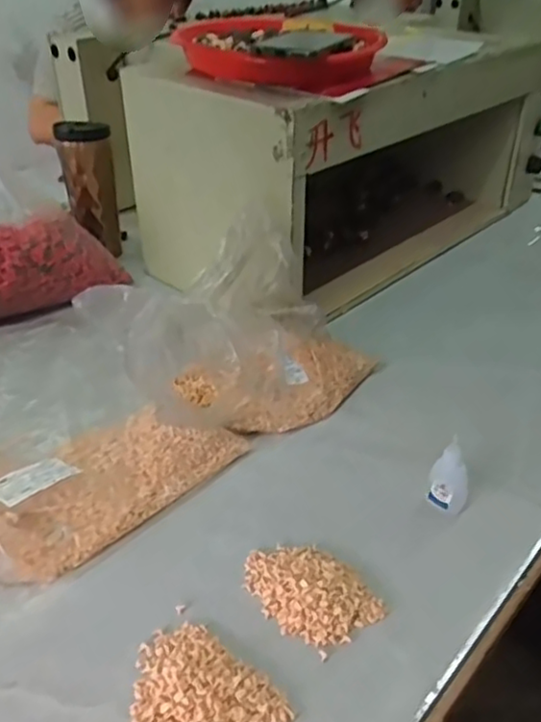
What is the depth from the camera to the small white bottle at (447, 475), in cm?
57.9
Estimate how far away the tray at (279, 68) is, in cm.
79.4
